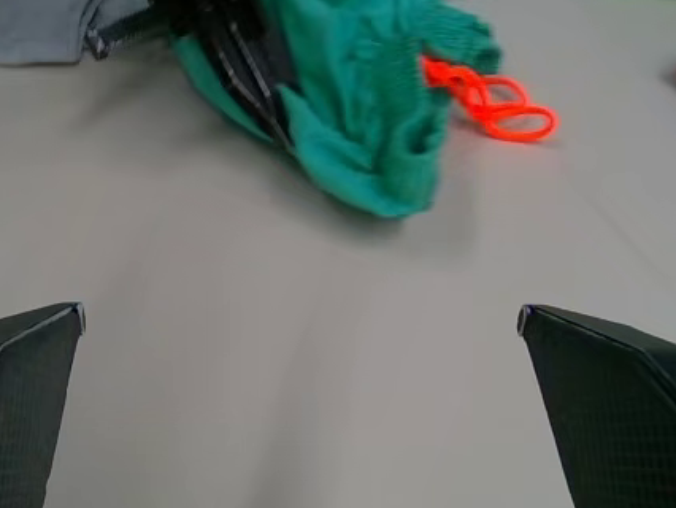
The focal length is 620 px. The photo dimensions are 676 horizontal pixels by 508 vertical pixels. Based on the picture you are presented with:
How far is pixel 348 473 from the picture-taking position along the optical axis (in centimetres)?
19.3

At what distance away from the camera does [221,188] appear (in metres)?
0.278

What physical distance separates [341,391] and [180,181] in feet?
0.408

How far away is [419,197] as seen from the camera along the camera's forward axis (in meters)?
0.258

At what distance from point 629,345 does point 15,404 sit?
0.075 meters

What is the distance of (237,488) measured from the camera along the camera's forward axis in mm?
182

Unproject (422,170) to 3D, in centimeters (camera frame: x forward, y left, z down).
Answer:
(25.3, -3.3, -3.3)

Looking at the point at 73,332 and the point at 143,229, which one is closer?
the point at 73,332

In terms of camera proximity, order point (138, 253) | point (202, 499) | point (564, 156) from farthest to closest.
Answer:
point (564, 156) > point (138, 253) > point (202, 499)

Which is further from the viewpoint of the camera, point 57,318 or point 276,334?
point 276,334

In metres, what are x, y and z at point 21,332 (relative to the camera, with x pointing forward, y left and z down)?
(0.075, 0.040, 0.010)

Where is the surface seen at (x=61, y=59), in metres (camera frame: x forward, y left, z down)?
(0.314, 0.147, -0.103)

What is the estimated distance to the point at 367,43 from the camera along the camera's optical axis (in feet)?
0.983

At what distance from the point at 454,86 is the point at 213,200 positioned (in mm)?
154

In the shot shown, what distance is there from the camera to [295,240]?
0.262 metres

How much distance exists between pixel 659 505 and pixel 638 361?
0.052 feet

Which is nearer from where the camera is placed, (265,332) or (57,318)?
(57,318)

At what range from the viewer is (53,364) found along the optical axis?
0.086 metres

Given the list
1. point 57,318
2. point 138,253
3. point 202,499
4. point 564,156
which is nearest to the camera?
point 57,318

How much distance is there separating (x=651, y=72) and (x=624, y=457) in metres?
0.437

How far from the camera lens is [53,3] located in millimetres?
344

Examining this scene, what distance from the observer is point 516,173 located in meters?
0.326

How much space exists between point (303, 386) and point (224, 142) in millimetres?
141
